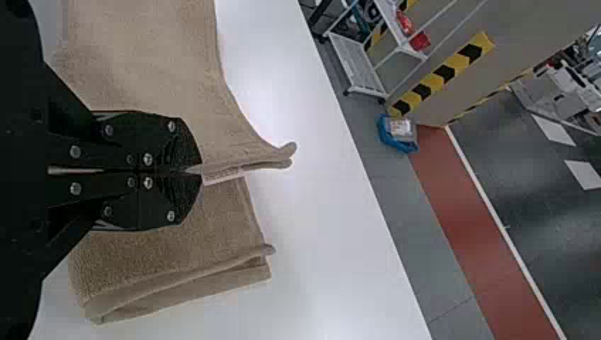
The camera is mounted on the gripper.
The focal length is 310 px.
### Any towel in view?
yes

